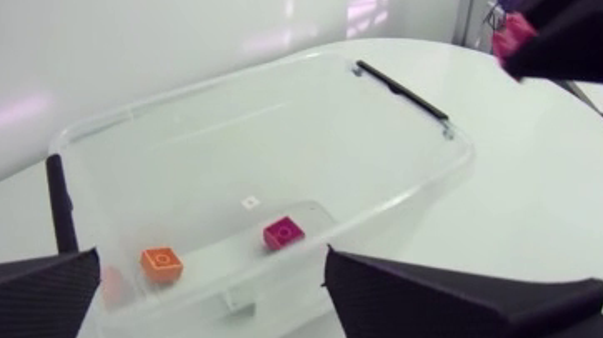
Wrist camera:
The range from the camera to point (270, 227) is 39 cm.
Of point (114, 310) and point (14, 107), the one nearer the lens is point (114, 310).
The camera's distance to point (157, 282) comes out to 34 cm.
The depth of point (42, 72) is 42 cm.
